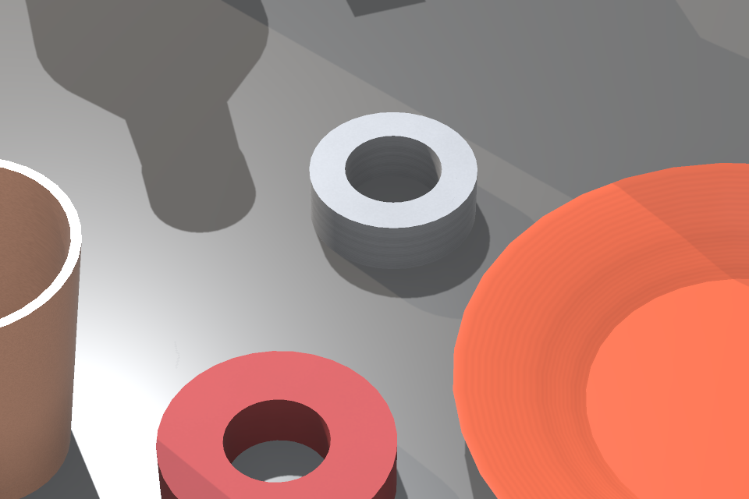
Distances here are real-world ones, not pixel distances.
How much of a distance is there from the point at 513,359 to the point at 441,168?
0.083m

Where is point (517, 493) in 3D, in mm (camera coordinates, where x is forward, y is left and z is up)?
(708, -42, -71)

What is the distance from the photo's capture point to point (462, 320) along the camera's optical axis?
0.755 metres

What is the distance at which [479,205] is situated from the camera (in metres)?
0.814

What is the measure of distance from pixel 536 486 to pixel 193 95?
218 mm

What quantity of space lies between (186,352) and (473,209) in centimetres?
10.8

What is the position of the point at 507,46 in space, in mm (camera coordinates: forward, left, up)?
(872, -48, 73)

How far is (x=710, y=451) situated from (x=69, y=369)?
0.194m

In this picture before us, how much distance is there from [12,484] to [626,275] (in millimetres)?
208

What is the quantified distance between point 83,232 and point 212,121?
68 mm

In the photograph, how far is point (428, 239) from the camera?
787 millimetres

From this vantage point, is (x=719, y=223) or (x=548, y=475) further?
(x=719, y=223)

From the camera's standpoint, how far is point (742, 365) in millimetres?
758

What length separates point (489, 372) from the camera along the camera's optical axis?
0.743 m

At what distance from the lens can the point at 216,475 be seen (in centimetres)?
70.8

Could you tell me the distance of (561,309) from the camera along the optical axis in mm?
766

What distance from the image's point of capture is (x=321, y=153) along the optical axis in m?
0.804

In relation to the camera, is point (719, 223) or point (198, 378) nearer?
point (198, 378)

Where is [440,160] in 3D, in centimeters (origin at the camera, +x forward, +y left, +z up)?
(80.2, -2.2, 3.0)

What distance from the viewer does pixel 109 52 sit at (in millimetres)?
869
